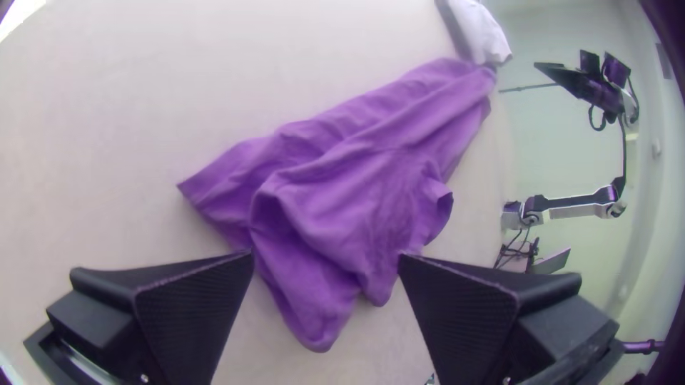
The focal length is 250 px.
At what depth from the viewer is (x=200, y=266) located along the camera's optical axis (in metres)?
0.067

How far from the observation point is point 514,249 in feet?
2.904

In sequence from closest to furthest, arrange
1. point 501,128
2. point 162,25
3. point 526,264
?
point 162,25 < point 501,128 < point 526,264

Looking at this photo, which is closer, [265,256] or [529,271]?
[265,256]

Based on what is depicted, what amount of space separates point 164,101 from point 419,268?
18.1 cm

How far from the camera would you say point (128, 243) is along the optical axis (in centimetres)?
12.2

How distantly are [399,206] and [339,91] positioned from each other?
0.122 metres

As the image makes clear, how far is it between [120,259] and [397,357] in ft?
1.167

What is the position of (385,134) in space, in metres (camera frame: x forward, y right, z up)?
(0.200, 0.051, 0.053)

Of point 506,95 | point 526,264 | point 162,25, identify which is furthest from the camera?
point 506,95

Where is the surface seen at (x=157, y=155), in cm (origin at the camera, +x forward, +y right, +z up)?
(13.5, -11.2, 2.8)

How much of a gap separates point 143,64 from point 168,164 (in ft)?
0.261

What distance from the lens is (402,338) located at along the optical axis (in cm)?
29.5

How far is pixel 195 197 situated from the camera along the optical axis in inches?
5.01

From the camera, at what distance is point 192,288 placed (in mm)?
60

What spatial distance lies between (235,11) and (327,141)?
14.6 centimetres

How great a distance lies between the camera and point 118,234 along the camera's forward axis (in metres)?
0.118

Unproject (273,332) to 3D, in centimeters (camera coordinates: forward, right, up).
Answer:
(18.4, -4.4, -11.5)

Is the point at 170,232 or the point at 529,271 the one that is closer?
the point at 170,232

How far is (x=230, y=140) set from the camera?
0.543ft

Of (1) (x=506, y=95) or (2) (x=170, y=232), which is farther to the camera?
(1) (x=506, y=95)

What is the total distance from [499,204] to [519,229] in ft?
0.347

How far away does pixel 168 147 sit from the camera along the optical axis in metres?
0.139
